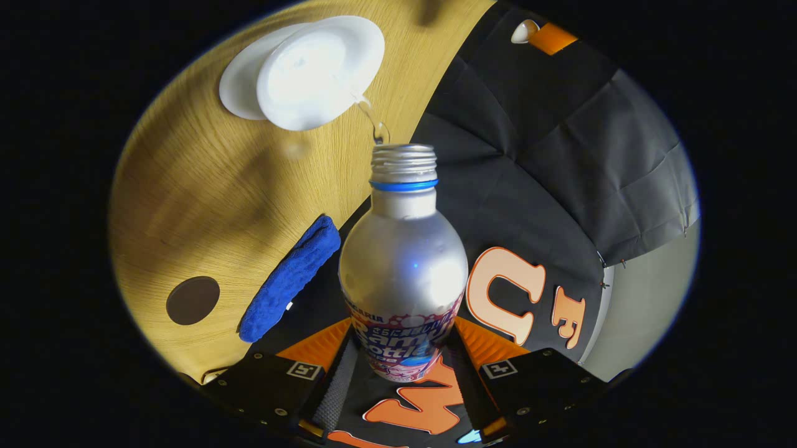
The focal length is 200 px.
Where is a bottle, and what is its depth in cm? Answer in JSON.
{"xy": [402, 269], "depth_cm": 7.1}
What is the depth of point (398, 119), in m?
0.334
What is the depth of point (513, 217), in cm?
51.7
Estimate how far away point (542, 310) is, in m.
0.415
